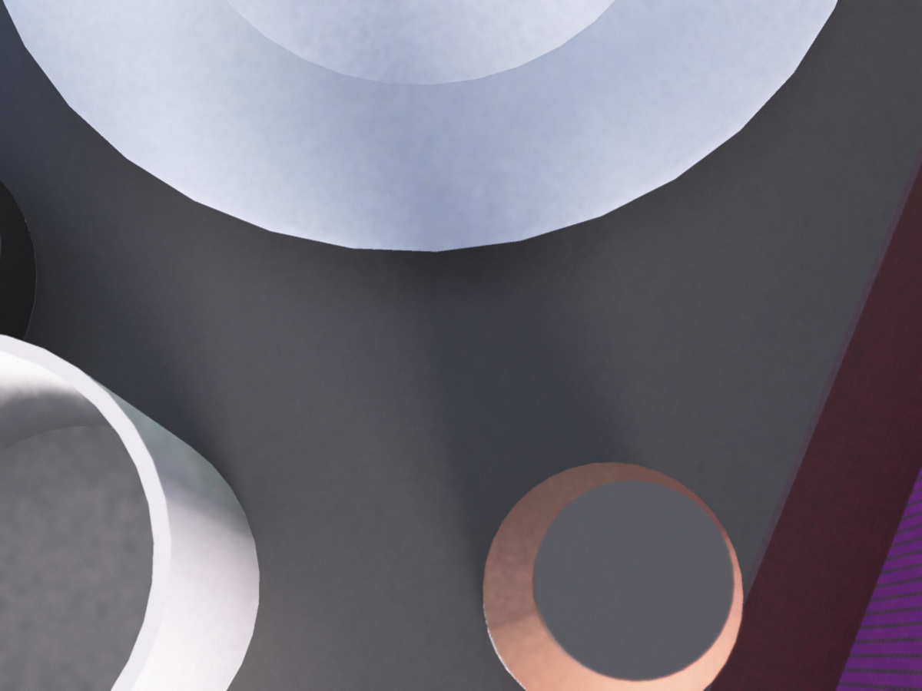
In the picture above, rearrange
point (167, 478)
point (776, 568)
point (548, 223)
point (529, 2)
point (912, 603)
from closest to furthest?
point (167, 478)
point (548, 223)
point (529, 2)
point (912, 603)
point (776, 568)

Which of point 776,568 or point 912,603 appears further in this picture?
point 776,568

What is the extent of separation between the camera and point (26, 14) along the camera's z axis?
343 mm

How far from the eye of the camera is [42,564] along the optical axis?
1.075ft

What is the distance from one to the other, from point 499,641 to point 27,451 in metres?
0.150

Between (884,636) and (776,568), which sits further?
(776,568)

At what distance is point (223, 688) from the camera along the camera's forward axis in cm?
32.0

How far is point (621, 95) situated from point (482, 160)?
39 millimetres

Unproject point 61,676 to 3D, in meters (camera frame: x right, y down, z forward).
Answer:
(-0.094, 0.078, 0.322)

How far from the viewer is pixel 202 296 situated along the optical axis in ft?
1.134

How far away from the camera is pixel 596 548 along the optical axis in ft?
0.676

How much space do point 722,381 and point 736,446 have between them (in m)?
0.016

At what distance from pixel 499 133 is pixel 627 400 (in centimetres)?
7.4

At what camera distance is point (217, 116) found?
0.342 meters

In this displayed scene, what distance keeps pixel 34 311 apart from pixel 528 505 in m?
0.164

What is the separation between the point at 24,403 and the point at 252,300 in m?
0.066

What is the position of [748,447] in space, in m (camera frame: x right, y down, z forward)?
(0.070, 0.025, 0.334)

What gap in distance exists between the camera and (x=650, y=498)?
20.7 centimetres

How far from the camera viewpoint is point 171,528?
0.793ft

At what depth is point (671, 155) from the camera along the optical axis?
1.088 feet

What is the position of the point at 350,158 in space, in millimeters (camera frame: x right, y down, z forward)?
(-27, -47, 340)

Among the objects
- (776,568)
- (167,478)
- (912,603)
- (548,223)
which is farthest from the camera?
(776,568)

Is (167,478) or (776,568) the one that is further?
(776,568)
